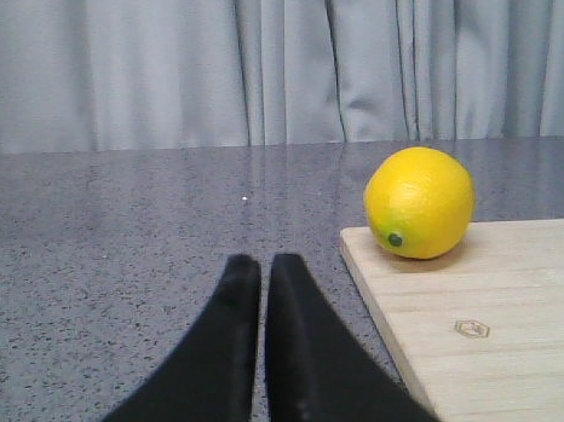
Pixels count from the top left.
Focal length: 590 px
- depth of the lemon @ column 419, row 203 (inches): 14.2
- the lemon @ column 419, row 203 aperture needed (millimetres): 69
